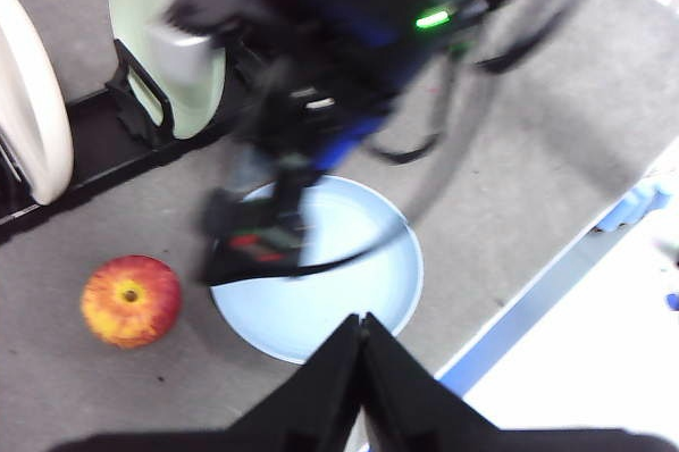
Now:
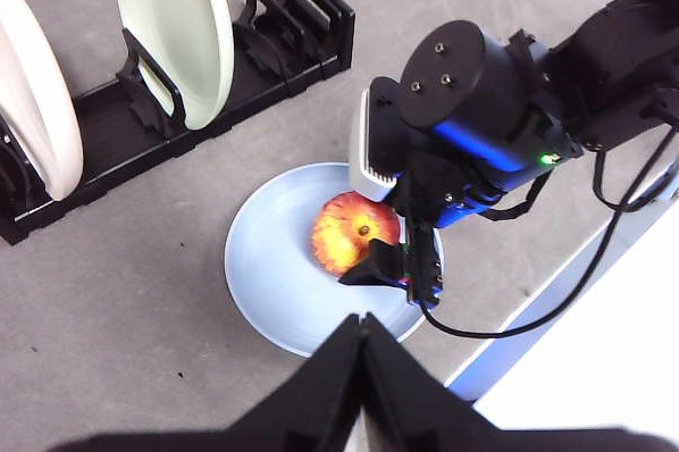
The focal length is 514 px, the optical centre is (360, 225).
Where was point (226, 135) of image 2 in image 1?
[212, 146]
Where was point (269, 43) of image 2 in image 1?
[256, 58]
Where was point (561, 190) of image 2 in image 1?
[534, 206]
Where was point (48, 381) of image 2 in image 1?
[26, 383]
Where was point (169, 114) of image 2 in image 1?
[157, 123]
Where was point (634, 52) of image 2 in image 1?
moved
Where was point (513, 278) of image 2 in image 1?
[489, 289]
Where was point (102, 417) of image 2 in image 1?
[80, 420]
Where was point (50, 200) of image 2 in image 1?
[35, 204]
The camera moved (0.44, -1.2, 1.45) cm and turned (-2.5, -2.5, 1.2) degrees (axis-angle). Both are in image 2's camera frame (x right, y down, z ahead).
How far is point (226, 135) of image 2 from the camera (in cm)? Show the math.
Match in image 1: (212, 146)
Lens distortion: small
Without the rotation = (212, 146) rotated by (2.5, 2.5, -1.2) degrees = (233, 127)
Shift in y = 127 − 135 = -8 px, too small to triangulate
Depth by eye ≈ 55.0 cm
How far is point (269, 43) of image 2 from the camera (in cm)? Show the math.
Match in image 1: (256, 58)
Lens distortion: small
Without the rotation = (256, 58) rotated by (2.5, 2.5, -1.2) degrees = (274, 36)
Shift in y = 36 − 43 = -7 px, too small to triangulate
Depth by eye ≈ 58.7 cm
